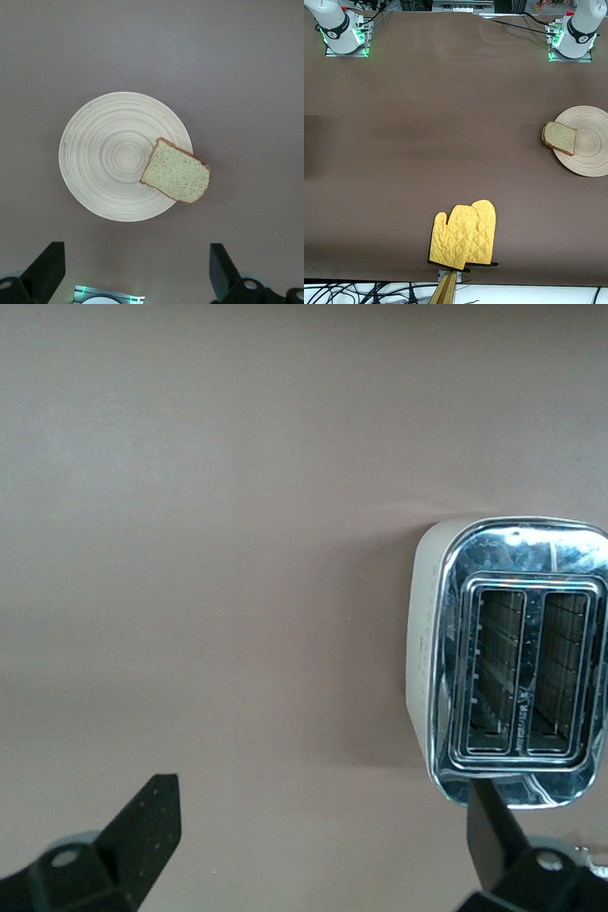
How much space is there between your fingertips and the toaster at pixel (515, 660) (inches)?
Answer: 10.9 inches.
